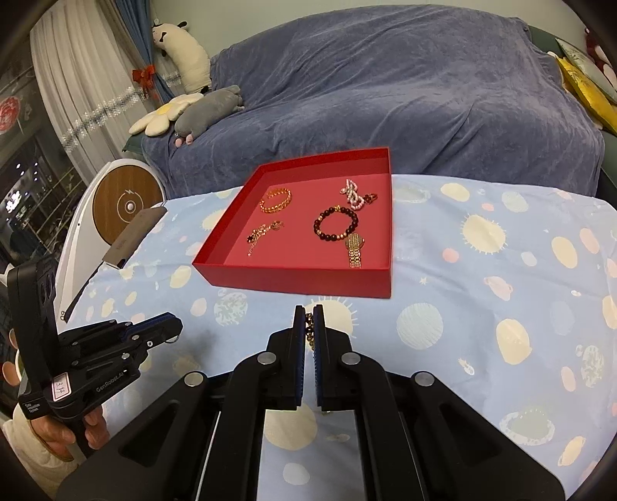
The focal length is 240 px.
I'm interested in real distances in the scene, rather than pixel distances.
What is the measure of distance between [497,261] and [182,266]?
1.514ft

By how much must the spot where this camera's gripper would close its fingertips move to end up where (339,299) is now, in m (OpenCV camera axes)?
(0.031, 0.016, 0.116)

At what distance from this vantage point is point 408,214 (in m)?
0.298

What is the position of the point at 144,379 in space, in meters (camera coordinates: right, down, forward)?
(-0.225, 0.177, 0.230)

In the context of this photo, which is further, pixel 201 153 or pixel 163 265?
pixel 201 153

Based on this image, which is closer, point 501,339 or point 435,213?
point 501,339

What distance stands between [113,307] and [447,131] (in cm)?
99.8

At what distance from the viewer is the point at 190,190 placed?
3.678 ft

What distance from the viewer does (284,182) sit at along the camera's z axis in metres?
0.441

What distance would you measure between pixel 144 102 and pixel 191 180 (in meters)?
0.932

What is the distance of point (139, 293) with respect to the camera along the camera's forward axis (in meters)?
0.355

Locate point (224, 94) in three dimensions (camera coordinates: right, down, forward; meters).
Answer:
(-0.479, -0.880, 1.074)

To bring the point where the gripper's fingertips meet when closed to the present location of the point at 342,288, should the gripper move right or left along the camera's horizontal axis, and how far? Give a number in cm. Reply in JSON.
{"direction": "right", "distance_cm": 3.2}

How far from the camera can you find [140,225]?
0.519 m

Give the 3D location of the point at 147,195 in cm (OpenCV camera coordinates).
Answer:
(-88.1, -29.7, 105.6)

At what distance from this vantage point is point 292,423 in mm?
170

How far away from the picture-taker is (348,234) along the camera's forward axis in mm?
303

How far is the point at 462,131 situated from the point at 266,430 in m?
0.858

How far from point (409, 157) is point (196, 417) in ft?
2.649

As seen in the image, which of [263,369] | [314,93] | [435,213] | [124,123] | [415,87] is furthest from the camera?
[124,123]

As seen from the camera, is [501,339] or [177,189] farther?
[177,189]

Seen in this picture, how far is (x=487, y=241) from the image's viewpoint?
23.1 centimetres

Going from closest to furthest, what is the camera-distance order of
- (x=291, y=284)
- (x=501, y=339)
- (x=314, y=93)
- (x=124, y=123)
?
(x=501, y=339) < (x=291, y=284) < (x=314, y=93) < (x=124, y=123)

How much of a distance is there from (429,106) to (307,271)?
0.727m

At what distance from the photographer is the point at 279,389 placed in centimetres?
6.8

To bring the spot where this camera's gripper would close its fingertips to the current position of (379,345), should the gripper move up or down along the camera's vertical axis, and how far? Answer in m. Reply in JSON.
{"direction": "down", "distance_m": 0.052}

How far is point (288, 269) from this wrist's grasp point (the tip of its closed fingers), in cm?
10.4
